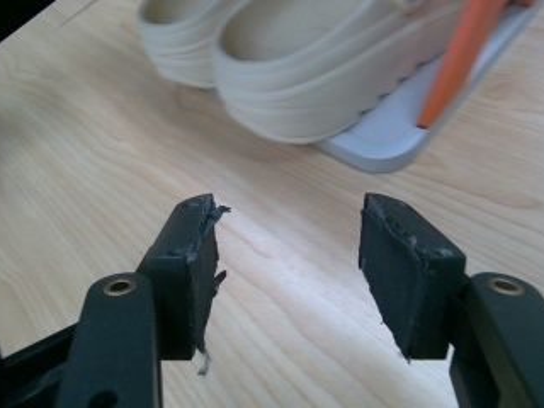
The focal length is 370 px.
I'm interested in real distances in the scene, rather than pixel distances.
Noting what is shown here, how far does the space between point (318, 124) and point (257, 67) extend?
44 mm

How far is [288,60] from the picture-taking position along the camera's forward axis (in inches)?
6.69

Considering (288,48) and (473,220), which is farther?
(288,48)

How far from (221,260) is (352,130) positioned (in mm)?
102

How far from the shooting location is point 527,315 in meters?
0.062

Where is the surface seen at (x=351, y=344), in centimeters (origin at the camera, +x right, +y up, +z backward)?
(3.4, -6.1, -16.2)

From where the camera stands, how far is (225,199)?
0.725 ft

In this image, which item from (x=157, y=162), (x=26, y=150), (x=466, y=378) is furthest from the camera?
(x=26, y=150)

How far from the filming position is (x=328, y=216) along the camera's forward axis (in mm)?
197

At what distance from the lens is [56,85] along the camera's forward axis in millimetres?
345

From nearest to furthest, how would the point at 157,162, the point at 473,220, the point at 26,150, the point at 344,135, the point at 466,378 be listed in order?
the point at 466,378 → the point at 473,220 → the point at 344,135 → the point at 157,162 → the point at 26,150

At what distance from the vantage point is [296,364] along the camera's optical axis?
0.536 feet

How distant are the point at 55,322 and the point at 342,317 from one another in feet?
0.532

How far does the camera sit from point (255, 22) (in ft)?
0.698

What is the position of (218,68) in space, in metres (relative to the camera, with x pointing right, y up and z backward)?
(-0.028, 0.071, -0.193)

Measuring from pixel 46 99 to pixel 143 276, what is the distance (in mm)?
344

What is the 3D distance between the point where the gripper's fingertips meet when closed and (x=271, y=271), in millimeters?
82

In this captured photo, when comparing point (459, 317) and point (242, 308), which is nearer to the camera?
point (459, 317)

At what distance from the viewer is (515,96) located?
0.206 m

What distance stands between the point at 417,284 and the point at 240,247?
13.6 centimetres

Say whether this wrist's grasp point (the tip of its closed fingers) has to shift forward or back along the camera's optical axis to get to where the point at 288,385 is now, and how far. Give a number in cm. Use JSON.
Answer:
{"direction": "forward", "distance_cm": 4.7}

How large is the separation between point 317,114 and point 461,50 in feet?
0.234

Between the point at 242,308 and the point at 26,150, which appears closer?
the point at 242,308

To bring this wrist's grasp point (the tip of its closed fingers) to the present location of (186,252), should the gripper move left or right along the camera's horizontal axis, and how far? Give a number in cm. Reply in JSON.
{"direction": "left", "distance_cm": 2.2}

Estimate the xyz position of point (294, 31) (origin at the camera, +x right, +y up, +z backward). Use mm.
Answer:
(13, 102, -217)

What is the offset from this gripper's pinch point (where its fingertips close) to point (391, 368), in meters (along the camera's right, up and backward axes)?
(0.044, -0.061, -0.041)

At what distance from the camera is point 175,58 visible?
23.3 cm
